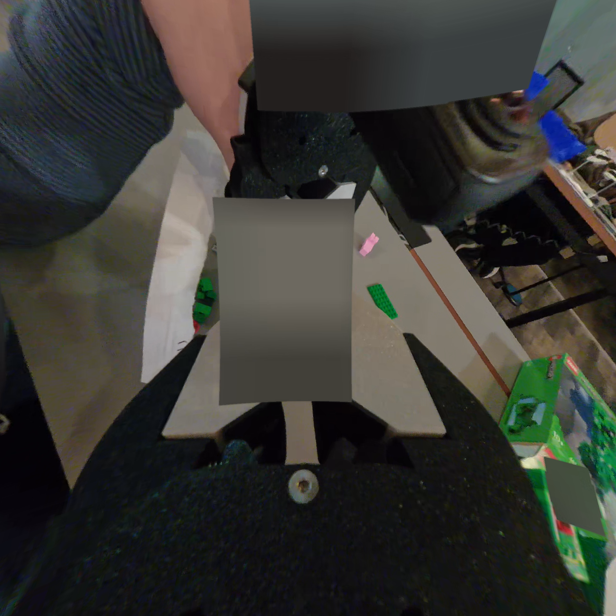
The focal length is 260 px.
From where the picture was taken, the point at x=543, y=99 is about 190.8 centimeters away.
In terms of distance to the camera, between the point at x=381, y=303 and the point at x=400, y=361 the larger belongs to the point at x=381, y=303.
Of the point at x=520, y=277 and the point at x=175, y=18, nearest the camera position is the point at x=175, y=18.
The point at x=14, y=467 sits 18.9 centimeters from the camera.
